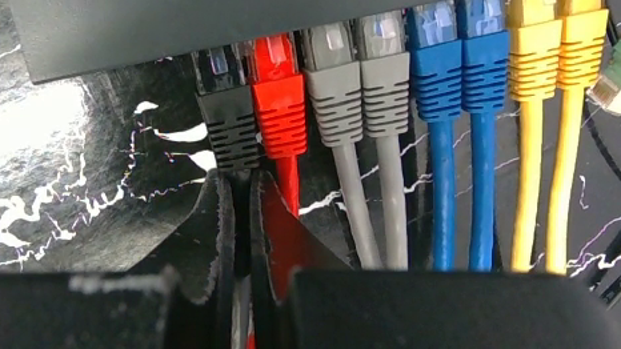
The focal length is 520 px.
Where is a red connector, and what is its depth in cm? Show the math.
Position in the image: (277, 83)
Endpoints: (261, 129), (304, 122)
Size in the image = sqrt((304 - 261)**2 + (129 - 122)**2) = 44 px
Actual size ~ 1.2 cm
Distance = focal length * actual size / size in the image = 520 * 1.2 / 44 = 14.2 cm
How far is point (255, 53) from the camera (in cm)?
12.6
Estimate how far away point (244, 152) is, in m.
0.135
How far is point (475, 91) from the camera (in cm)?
14.1
